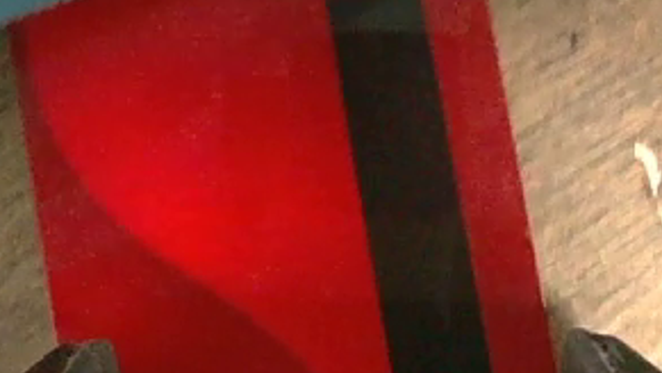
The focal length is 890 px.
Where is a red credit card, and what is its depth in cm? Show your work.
Position in the image: (283, 210)
Endpoints: (60, 336), (530, 249)
Span in pixels = √((530 − 60)² + (336 − 249)²) = 478 px
True span ≈ 5.3 cm
Distance = focal length × true span ÷ span in pixels = 890 × 5.3 ÷ 478 = 9.9 cm
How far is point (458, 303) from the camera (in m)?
0.098
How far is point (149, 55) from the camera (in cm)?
10.0
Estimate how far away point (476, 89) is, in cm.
10.0
